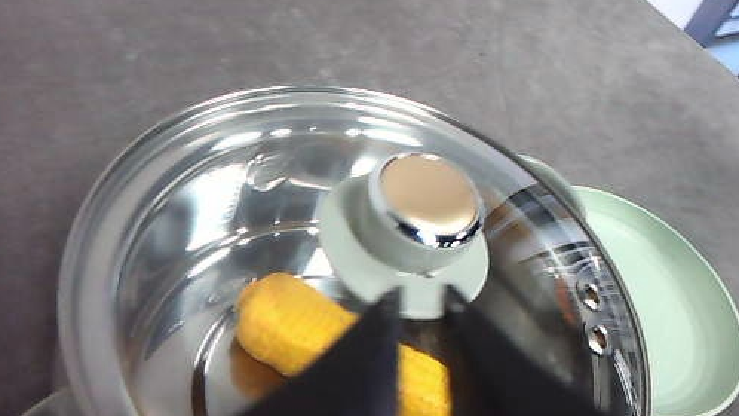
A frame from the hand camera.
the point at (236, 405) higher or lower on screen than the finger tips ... lower
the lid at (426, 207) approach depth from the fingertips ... 11 centimetres
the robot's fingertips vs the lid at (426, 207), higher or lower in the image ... lower
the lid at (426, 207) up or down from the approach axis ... down
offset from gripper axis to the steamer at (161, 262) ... left by 12 centimetres and down by 7 centimetres
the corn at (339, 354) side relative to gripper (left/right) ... left
